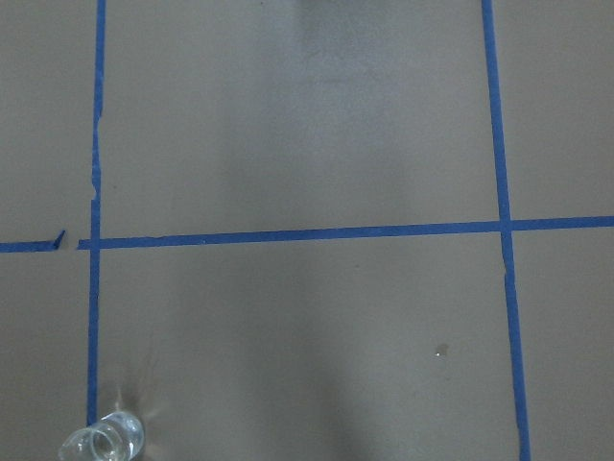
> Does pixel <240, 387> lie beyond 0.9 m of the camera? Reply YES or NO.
NO.
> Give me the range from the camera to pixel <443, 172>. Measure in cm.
42.7 cm.
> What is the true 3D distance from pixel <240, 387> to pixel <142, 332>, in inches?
4.3 in.
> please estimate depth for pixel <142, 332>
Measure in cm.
43.5 cm.
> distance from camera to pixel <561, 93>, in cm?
42.4 cm.
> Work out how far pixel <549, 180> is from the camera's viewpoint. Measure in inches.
16.4 in.
